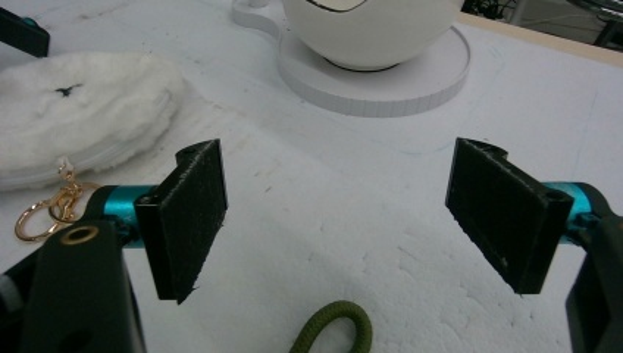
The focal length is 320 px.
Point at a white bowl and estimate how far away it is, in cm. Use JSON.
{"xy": [368, 30], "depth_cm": 20.2}
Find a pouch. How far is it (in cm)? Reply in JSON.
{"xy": [80, 119], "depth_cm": 20.5}
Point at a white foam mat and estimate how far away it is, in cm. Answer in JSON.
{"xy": [353, 183], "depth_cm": 19.8}
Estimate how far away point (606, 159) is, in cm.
20.5
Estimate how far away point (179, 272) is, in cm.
7.8
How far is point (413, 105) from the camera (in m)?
0.234
